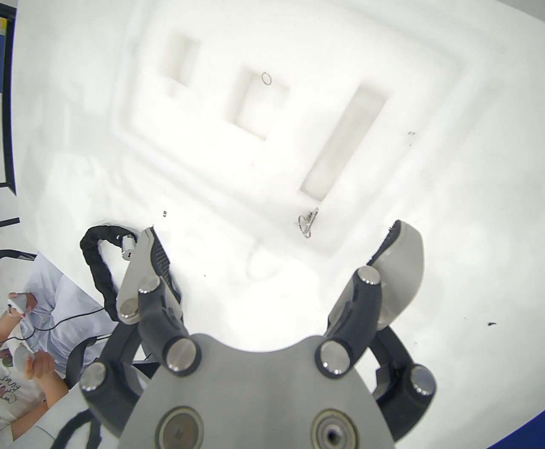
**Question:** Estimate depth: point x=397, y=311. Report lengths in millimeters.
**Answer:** 76

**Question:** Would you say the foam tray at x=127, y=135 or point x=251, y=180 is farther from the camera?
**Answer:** foam tray at x=127, y=135

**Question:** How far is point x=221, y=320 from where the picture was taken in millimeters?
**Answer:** 309

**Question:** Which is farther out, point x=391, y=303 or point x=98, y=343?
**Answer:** point x=98, y=343

